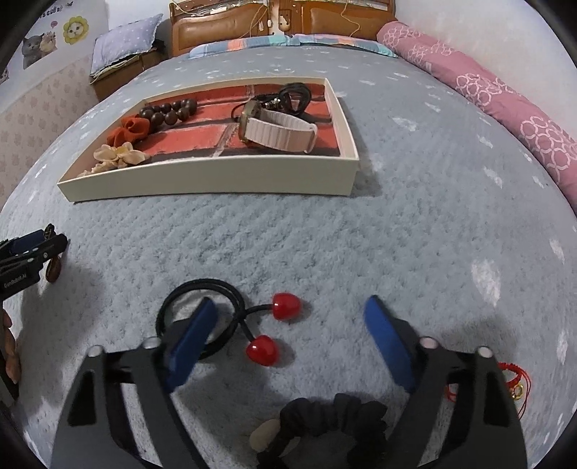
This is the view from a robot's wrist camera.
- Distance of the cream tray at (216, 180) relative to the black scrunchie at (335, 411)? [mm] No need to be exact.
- Approximately 163 mm
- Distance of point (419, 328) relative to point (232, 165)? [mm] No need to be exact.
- Approximately 158 mm
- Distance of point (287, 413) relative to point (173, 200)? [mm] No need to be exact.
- Approximately 171 mm
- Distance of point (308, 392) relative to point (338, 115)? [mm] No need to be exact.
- Approximately 237 mm
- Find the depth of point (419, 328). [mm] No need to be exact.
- Approximately 103 mm
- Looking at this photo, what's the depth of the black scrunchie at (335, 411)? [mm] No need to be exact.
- Approximately 73 mm
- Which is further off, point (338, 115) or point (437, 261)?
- Point (338, 115)
